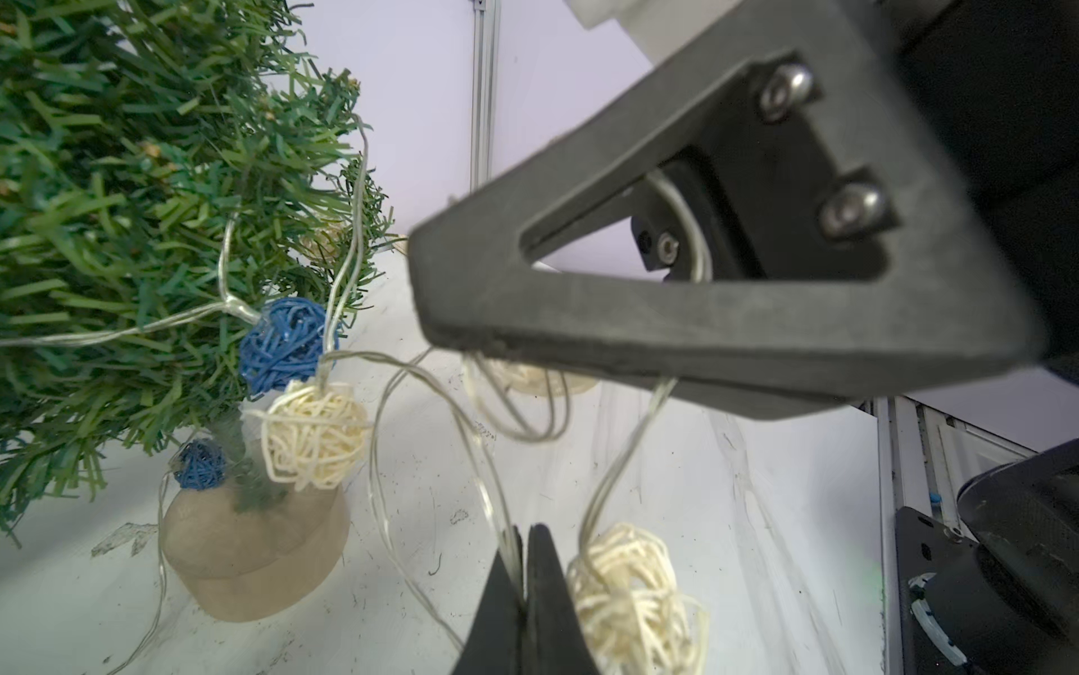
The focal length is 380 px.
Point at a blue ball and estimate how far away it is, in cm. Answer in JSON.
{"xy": [282, 343], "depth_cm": 11.5}
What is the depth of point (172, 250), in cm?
10.7
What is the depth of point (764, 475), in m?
0.374
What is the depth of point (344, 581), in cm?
25.3
